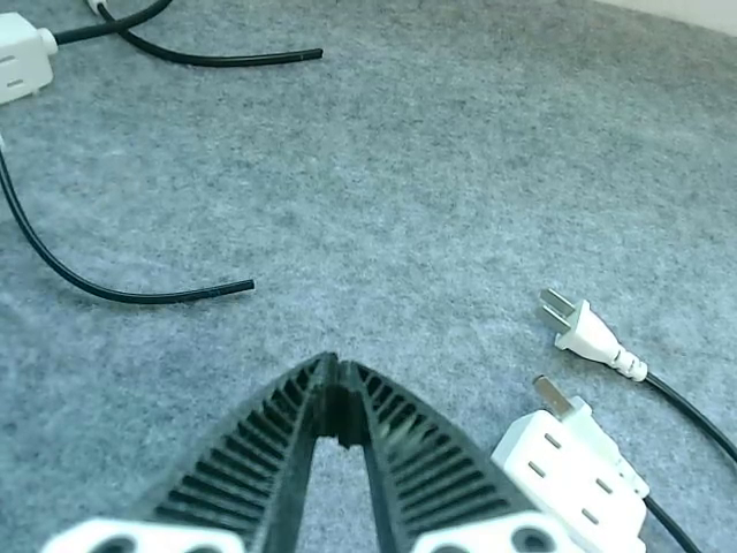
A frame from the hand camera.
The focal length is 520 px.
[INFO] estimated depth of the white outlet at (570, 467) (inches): 7.1
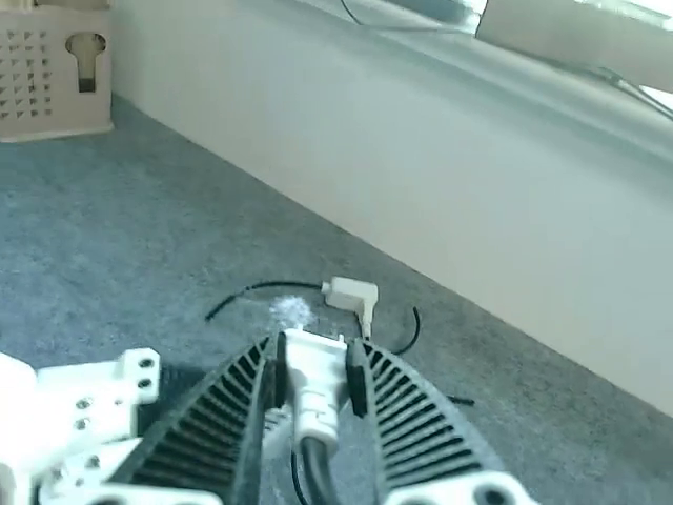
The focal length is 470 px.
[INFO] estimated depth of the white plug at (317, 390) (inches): 4.5
